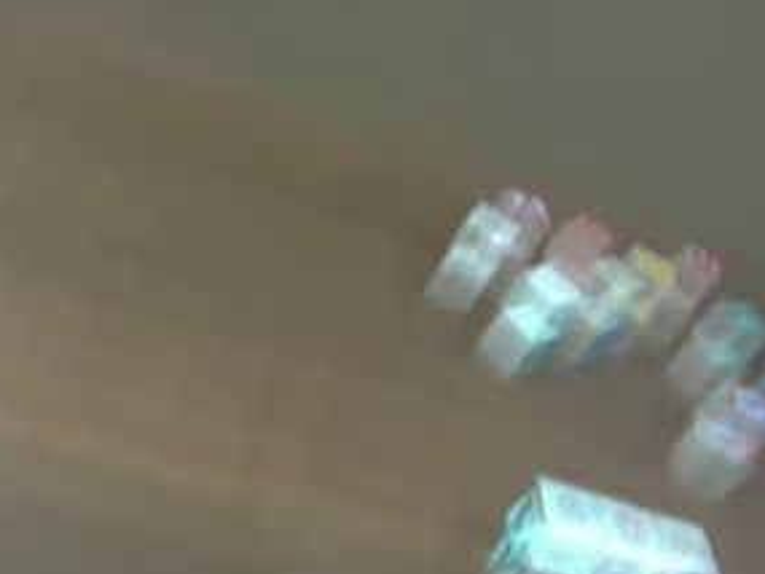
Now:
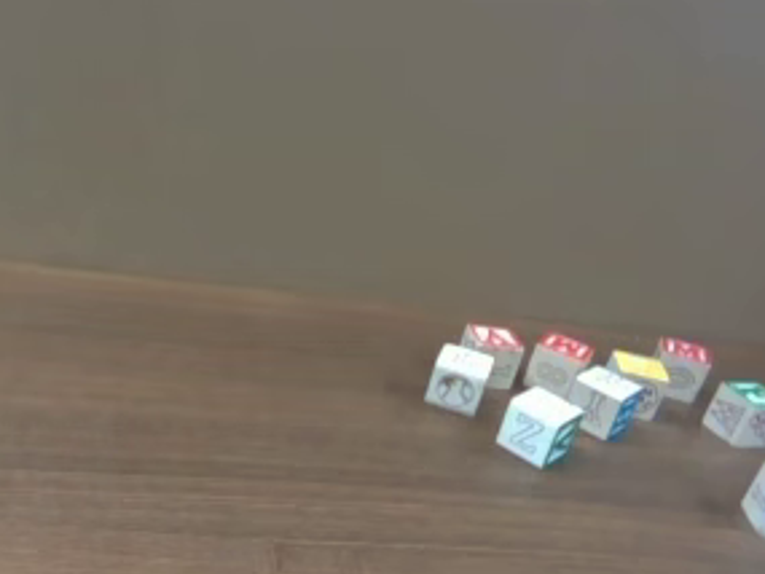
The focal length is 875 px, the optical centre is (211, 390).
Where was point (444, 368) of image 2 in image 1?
[471, 226]
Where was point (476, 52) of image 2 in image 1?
out of view
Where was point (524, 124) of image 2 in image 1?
[622, 0]
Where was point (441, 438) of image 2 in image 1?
[450, 292]
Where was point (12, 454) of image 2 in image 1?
[66, 223]
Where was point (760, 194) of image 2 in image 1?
out of view
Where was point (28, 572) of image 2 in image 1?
[67, 333]
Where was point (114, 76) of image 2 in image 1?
out of view
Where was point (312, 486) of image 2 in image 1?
[324, 311]
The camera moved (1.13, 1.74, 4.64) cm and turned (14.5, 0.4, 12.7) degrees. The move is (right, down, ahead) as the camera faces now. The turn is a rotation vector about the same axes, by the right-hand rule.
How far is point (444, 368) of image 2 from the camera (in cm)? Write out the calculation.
Same point in image 1: (471, 226)
Lens distortion: small
Without the rotation = (471, 226) rotated by (-14.5, -0.4, -12.7) degrees = (441, 397)
Disparity in y = 397 - 368 = 29 px
Pixels from centre = 397 - 390 = 7 px
Depth = (focal length × move down - pixels from centre × move ahead) / disparity = (875 × 1.74 - 7 × 4.64) / 29 = (1522.5 - 32.48) / 29 = 1490.02 / 29 = 51.4 cm
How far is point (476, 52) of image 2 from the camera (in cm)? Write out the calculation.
Same point in image 1: out of view, so can't triangulate
Depth ≈ 55.7 cm
